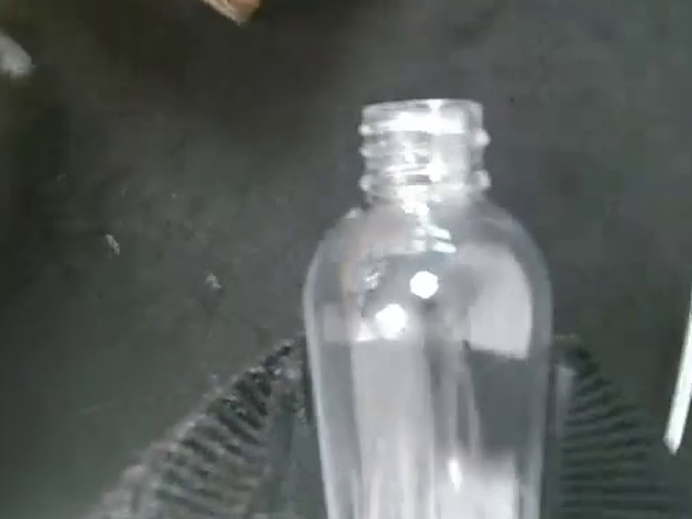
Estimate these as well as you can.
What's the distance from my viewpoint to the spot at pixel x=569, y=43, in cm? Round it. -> Its depth is about 16 centimetres.
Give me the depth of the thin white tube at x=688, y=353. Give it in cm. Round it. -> The camera is 17 centimetres from the thin white tube at x=688, y=353.
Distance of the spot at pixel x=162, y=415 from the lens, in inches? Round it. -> Depth: 7 inches.
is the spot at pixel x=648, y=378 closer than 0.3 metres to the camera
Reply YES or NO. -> YES.
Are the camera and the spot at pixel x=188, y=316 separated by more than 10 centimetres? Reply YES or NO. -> YES.
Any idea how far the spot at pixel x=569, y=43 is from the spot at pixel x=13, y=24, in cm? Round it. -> Close to 14 centimetres.
